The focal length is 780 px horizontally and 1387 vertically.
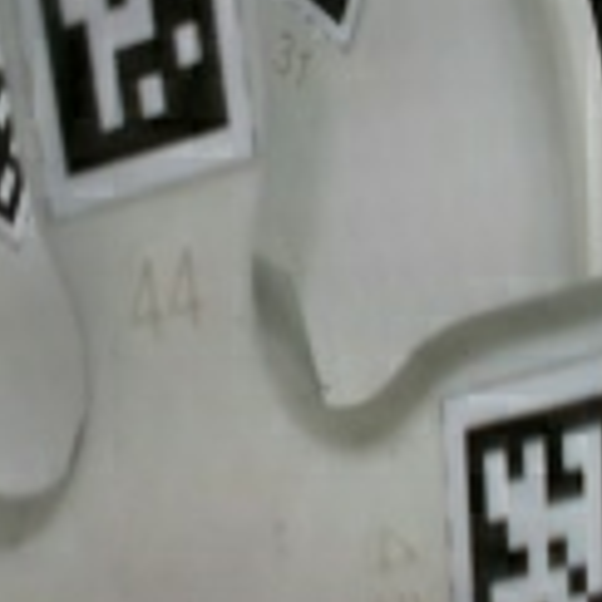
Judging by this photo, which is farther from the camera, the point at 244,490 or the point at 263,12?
the point at 263,12

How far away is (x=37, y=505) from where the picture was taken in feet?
0.337

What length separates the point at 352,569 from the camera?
0.331 ft

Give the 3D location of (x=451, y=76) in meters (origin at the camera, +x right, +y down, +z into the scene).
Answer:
(0.039, -0.033, 0.205)

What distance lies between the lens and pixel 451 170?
8.20 inches

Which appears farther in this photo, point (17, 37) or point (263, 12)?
point (263, 12)

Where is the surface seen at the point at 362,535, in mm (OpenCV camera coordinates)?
(8, 17, 100)

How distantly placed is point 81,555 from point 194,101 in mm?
36

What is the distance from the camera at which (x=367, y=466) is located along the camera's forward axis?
100 millimetres

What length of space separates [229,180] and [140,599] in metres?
0.033

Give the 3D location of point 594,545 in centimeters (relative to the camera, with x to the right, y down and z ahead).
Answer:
(3.8, 1.8, 10.2)

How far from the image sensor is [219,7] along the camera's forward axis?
0.307ft

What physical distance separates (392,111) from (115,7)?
0.122m

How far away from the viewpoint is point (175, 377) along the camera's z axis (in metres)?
0.097

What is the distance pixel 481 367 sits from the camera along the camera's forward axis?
0.099 m

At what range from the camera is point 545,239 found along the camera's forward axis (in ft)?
0.696

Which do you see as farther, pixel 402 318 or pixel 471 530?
pixel 402 318

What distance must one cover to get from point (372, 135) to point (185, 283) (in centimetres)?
11.7

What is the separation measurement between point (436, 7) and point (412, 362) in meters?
0.109

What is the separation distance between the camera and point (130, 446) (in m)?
0.098

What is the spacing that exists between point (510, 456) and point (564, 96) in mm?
117
